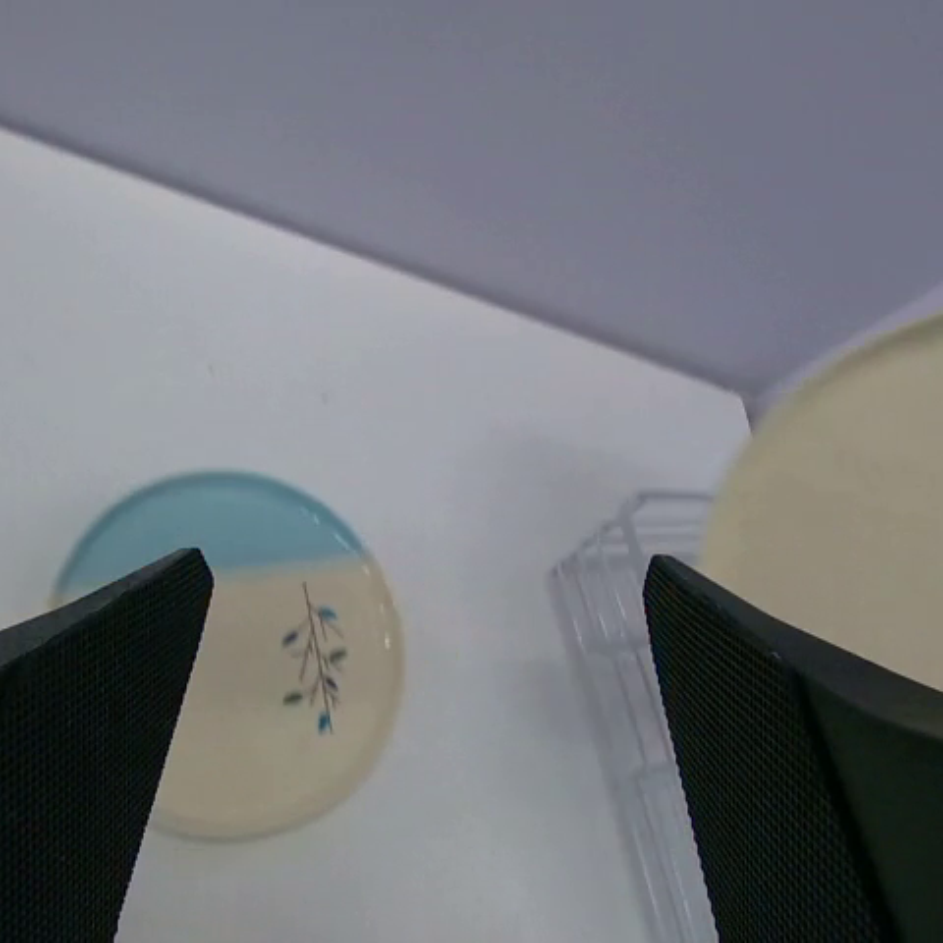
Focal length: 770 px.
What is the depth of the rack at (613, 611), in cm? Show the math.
Real size: about 29.7 cm
Opposite edges: (628, 500), (635, 867)
Apparent size = sqrt((635 - 628)^2 + (867 - 500)^2) = 367 px
Depth = focal length * real size / apparent size = 770 * 29.7 / 367 = 62.3 cm
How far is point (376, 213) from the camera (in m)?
0.599
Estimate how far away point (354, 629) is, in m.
0.487
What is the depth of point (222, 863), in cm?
39.2
